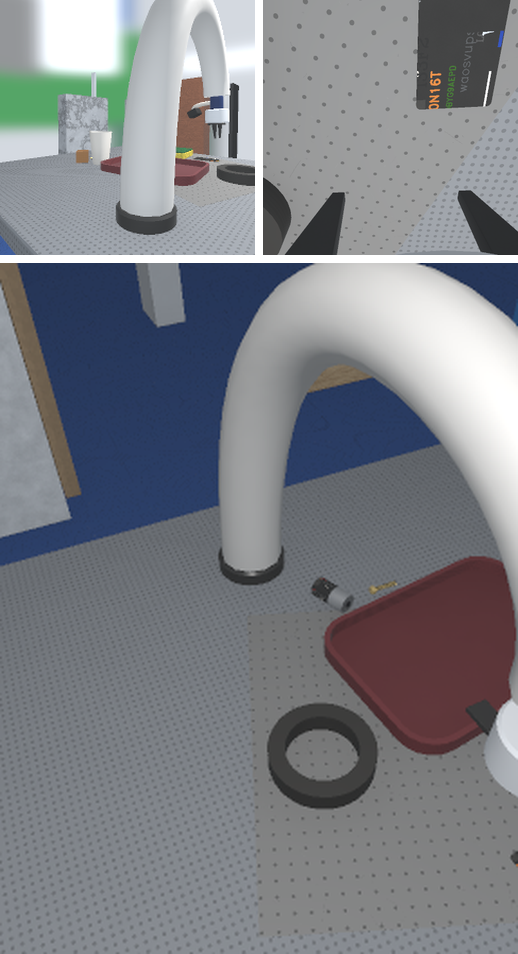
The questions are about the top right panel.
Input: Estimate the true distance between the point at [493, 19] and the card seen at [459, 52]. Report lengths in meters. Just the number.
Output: 0.026
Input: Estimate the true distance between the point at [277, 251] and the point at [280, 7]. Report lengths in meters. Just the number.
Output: 0.199
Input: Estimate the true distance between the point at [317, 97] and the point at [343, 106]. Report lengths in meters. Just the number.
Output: 0.019
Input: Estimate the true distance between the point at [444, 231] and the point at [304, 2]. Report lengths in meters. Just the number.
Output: 0.230
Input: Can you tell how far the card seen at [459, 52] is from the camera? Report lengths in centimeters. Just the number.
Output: 15.2
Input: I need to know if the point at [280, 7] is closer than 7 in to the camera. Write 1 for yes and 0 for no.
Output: 1
